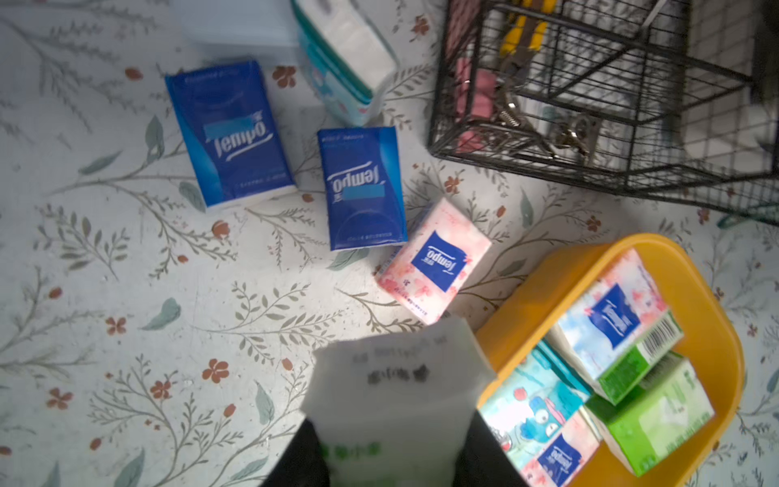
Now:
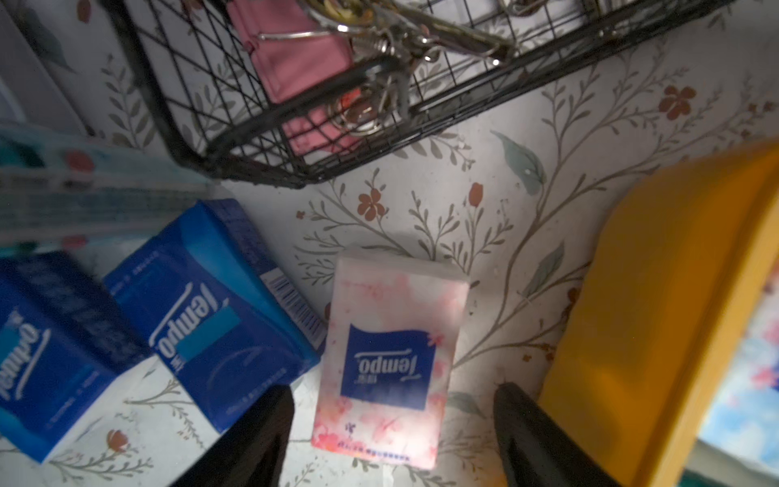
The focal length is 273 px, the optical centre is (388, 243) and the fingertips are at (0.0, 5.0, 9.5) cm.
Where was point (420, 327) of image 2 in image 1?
[464, 250]
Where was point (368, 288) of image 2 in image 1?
[451, 217]
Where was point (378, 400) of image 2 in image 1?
[427, 275]
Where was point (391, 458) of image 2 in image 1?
[417, 309]
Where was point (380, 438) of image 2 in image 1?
[418, 296]
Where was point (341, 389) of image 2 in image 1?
[413, 260]
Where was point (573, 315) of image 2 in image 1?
[518, 291]
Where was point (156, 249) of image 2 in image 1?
[363, 134]
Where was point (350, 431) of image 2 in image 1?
[405, 284]
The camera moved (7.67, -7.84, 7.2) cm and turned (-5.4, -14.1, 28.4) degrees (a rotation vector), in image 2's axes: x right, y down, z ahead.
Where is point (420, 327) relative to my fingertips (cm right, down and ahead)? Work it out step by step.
Match in image 1: (464, 250)
Lens distortion: small
Corrected for the turn = (464, 250) rotated by (5.4, 14.1, -28.4) degrees = (528, 166)
Parallax in y = 166 - 327 = -161 px
Pixels from centre = 166 - 243 = -77 px
Depth = (focal length * move down - pixels from centre * move ahead) / parallax = (273 * (-7.84) - (-77) * 7.2) / (-161) = (-2140.32 - (-554.4)) / (-161) = -1585.92 / (-161) = 9.9 cm
Right of the camera = (x - centre x) * depth / focal length = (420 - 388) * 9.9 / 273 = 1.2 cm
Down from the camera = (y - centre y) * depth / focal length = (327 - 243) * 9.9 / 273 = 3.0 cm
Offset = (right, down, depth) - fingertips = (1.2, 3.0, 9.9) - (0.0, 5.0, 9.5) = (1.2, -2.0, 0.4) cm
Between the fingers? maybe
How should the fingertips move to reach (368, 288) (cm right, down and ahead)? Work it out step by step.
Match in image 1: (451, 217)
Lens distortion: small
Corrected for the turn = (451, 217) rotated by (5.4, 14.1, -28.4) degrees = (497, 141)
Parallax in y = 141 - 288 = -147 px
Pixels from centre = 141 - 243 = -102 px
Depth = (focal length * move down - pixels from centre * move ahead) / parallax = (273 * (-7.84) - (-102) * 7.2) / (-147) = (-2140.32 - (-734.4)) / (-147) = -1405.92 / (-147) = 9.6 cm
Right of the camera = (x - centre x) * depth / focal length = (368 - 388) * 9.6 / 273 = -0.7 cm
Down from the camera = (y - centre y) * depth / focal length = (288 - 243) * 9.6 / 273 = 1.6 cm
Offset = (right, down, depth) - fingertips = (-0.7, 1.6, 9.6) - (0.0, 5.0, 9.5) = (-0.7, -3.4, 0.1) cm
Between the fingers? no
